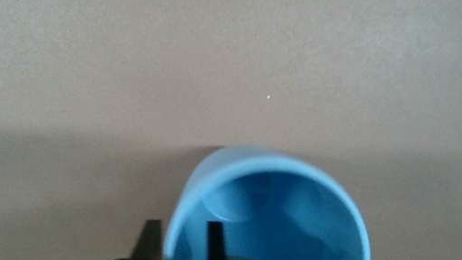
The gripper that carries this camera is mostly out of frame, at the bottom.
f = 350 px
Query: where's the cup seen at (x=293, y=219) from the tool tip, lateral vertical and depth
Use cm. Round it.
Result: 6 centimeters right, 0 centimeters up and 4 centimeters forward, relative to the hand.
